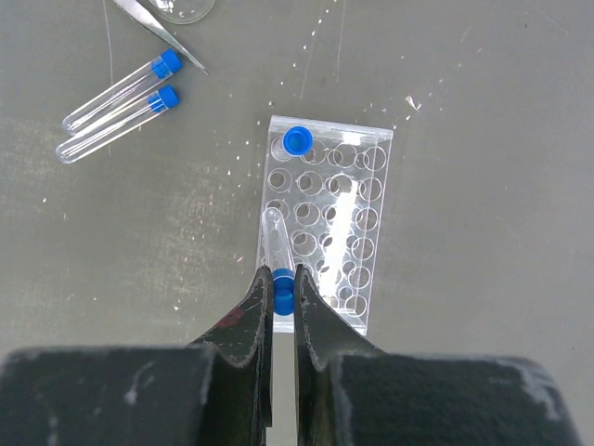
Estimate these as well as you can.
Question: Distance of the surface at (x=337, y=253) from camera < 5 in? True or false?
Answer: False

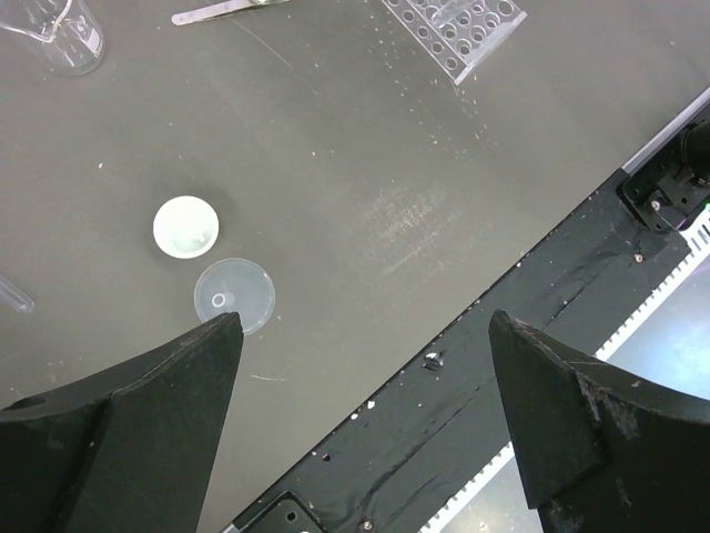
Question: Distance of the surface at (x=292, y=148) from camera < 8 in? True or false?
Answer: False

